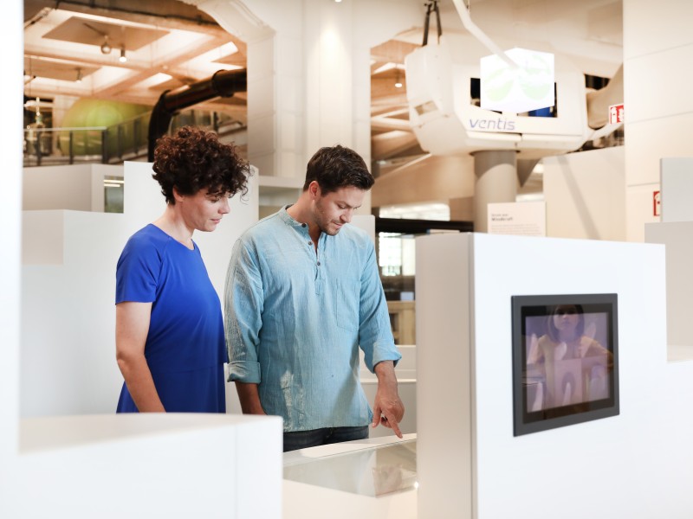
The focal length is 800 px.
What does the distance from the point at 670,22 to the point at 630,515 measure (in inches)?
164

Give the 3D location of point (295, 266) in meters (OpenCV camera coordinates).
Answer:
(-0.14, 0.02, 2.28)

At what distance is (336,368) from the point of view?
2.30 metres

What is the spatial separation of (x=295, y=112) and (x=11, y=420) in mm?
5963

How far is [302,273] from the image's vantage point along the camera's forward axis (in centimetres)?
228

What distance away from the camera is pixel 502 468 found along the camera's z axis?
5.98ft

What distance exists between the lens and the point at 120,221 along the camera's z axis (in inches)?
144

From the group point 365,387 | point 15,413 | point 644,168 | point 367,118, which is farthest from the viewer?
point 367,118

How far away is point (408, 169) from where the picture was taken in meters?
11.1

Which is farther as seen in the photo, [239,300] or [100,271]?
[100,271]

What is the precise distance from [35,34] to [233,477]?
8.32 metres

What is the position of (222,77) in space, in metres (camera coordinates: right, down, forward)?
(-1.33, -1.94, 8.49)

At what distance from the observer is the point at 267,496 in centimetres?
133

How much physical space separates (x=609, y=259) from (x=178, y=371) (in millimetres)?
1181

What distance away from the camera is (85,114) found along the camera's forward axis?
958cm

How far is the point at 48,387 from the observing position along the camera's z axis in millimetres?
3453

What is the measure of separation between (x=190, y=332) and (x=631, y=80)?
4.63 m

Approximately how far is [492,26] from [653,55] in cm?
247

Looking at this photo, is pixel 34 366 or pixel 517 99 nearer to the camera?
pixel 34 366

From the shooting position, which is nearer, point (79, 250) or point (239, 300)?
point (239, 300)

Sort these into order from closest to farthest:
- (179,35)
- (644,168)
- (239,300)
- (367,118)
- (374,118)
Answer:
(239,300) < (644,168) < (367,118) < (179,35) < (374,118)

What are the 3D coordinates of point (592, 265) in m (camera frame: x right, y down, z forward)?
(0.65, 0.02, 2.10)

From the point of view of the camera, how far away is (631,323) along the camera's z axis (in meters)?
2.25
